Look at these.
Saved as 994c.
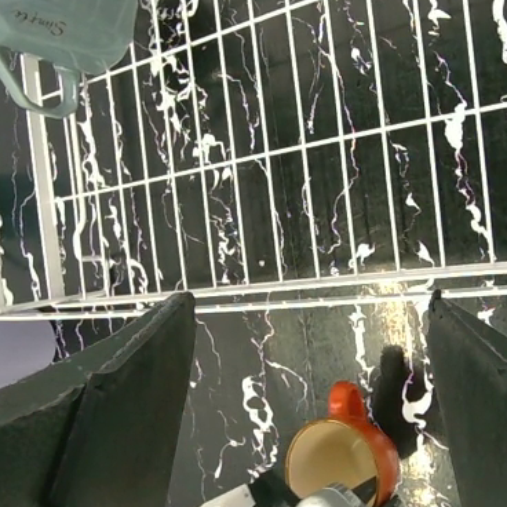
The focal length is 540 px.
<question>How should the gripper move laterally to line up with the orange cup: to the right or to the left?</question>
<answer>Right.</answer>
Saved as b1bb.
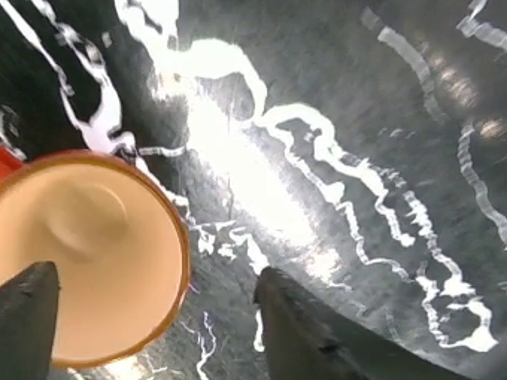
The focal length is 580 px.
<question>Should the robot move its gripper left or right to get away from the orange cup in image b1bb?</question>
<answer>Right.</answer>
